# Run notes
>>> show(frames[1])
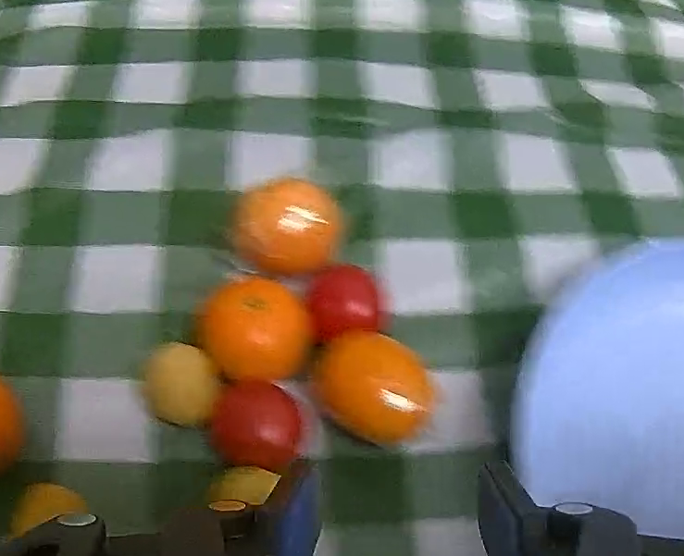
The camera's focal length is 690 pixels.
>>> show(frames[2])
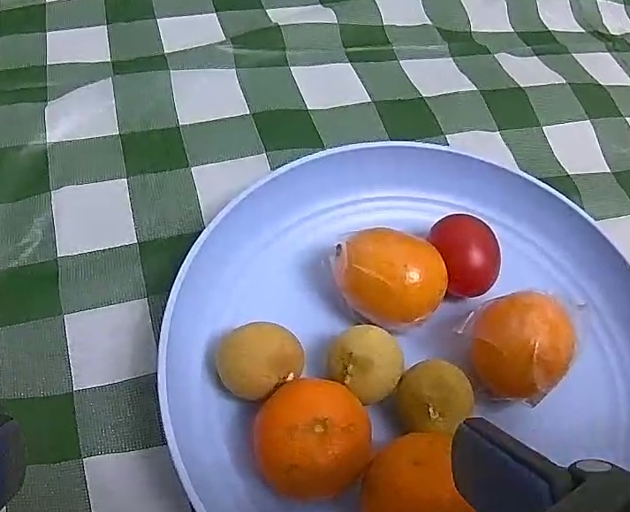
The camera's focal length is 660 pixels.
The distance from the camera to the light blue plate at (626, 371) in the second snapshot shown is 25 cm.
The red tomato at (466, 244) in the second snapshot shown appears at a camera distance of 25 cm.
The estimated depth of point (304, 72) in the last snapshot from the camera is 32 cm.
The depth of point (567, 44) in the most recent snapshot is 38 cm.
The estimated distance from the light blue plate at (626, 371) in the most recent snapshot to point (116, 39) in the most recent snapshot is 29 cm.
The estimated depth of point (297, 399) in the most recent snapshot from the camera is 20 cm.
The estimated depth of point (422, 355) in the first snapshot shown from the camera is 26 cm.
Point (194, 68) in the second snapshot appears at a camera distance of 31 cm.
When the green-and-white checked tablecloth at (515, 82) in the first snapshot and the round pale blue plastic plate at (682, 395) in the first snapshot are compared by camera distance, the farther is the green-and-white checked tablecloth.
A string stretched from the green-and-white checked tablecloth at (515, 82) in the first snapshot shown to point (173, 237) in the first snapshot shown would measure 20 cm.
